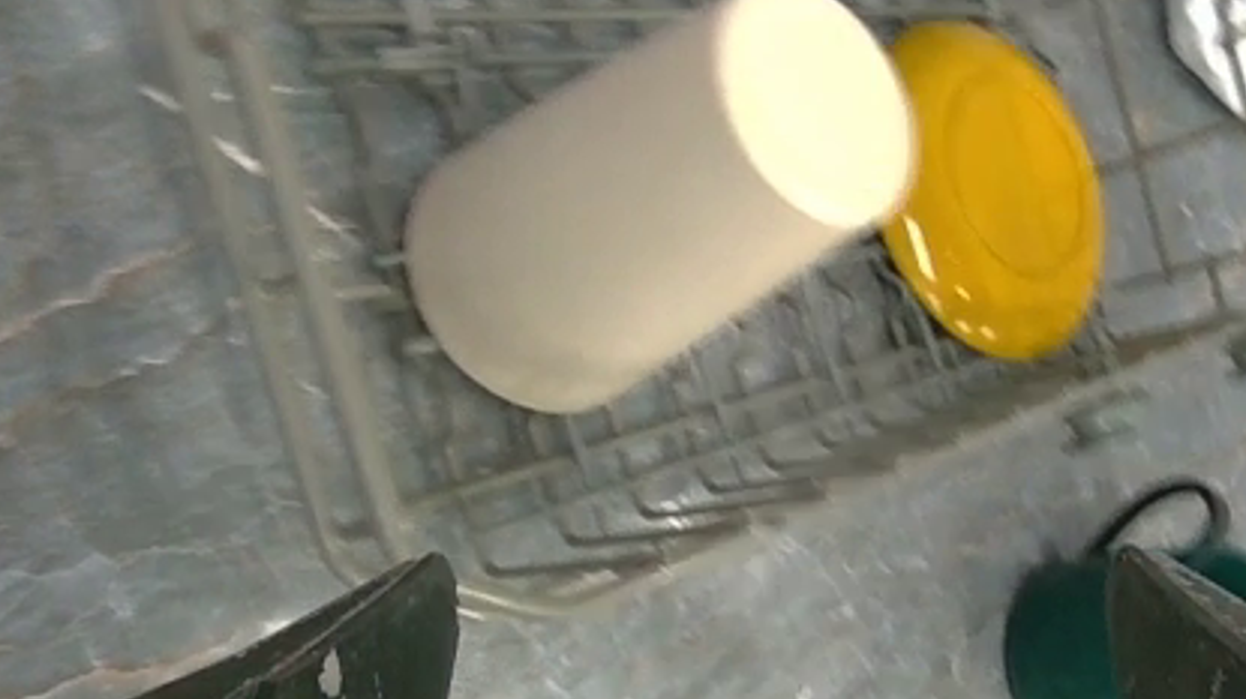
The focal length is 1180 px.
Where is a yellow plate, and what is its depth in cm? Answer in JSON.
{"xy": [998, 232], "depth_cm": 48.7}
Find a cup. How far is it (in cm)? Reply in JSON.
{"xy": [1058, 655], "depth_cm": 48.1}
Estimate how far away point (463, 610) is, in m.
0.341
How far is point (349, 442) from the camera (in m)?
0.331
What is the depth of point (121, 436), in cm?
29.4
